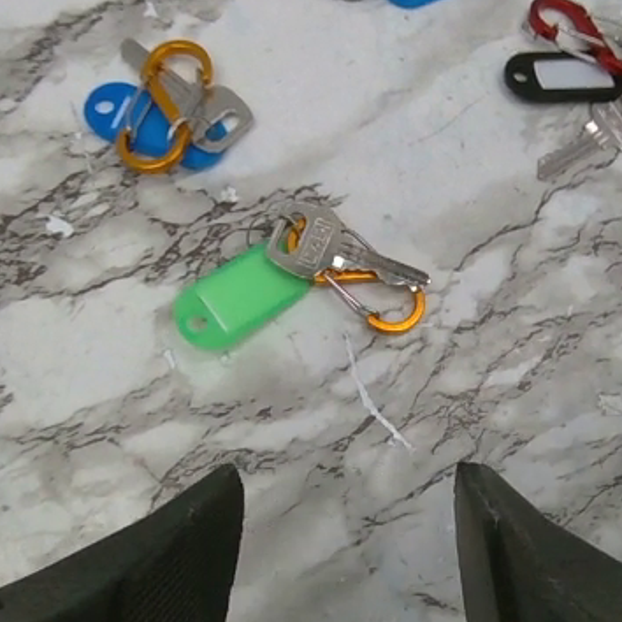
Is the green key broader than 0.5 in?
Yes.
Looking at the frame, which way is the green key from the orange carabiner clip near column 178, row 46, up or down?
Down.
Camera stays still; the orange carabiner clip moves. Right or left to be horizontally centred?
Right.
